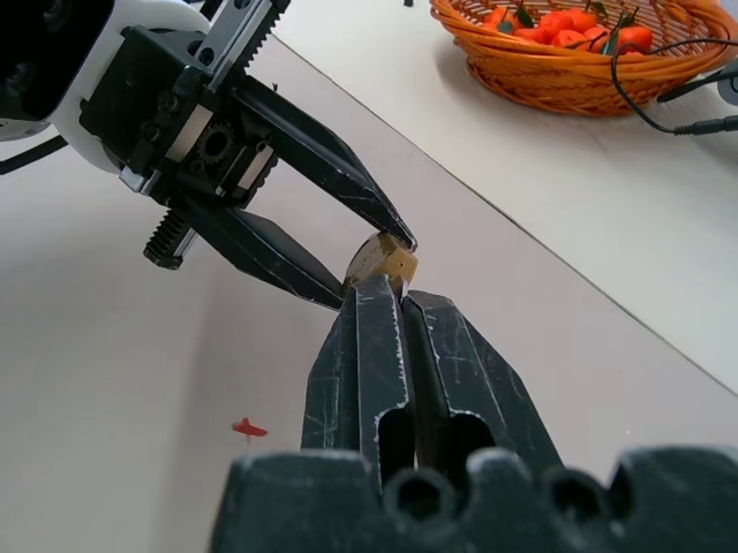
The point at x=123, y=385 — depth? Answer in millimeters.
The camera is 210 millimeters from the point at x=123, y=385.
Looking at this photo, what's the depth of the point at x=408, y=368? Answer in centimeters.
About 6.7 centimeters from the camera.
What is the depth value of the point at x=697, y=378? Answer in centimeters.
The depth is 23.7 centimeters.
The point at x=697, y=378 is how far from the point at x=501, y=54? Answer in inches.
Just about 11.2 inches.
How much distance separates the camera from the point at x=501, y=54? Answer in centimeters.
The depth is 38.0 centimeters.
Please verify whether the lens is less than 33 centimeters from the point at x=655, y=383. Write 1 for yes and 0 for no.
1
